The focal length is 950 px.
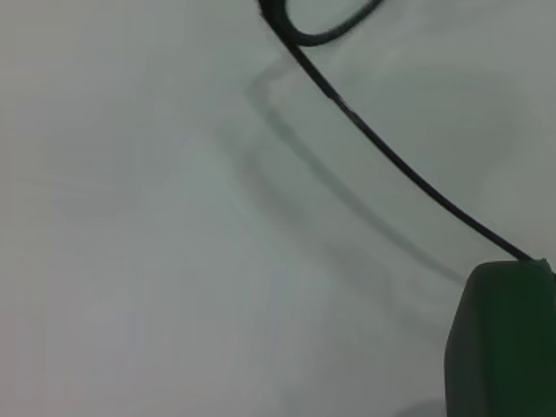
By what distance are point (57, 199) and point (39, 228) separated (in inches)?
0.49

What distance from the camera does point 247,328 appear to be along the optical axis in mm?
316

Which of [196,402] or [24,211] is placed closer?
[196,402]

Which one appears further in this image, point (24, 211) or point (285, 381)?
point (24, 211)

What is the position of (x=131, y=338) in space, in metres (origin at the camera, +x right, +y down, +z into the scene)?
(-0.049, 0.043, 0.325)

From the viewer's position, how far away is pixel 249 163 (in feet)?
1.120

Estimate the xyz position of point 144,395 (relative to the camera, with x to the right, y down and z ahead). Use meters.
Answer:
(-0.043, 0.061, 0.316)

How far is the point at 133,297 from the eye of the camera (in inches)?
13.05

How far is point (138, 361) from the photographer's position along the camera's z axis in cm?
32.2

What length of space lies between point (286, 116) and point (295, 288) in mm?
66

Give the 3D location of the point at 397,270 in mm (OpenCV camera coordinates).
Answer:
(39, 20, 310)

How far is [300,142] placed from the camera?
339mm

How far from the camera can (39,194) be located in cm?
35.9

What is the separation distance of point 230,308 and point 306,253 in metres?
0.031

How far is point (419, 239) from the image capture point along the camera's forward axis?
312mm

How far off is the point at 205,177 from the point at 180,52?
0.189 ft

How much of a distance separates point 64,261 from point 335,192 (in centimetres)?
10.0

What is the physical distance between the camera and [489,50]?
1.097 feet

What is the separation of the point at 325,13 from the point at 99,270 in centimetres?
12.8

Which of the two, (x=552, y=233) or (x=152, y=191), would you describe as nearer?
(x=552, y=233)

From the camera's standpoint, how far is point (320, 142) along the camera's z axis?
33.7 centimetres
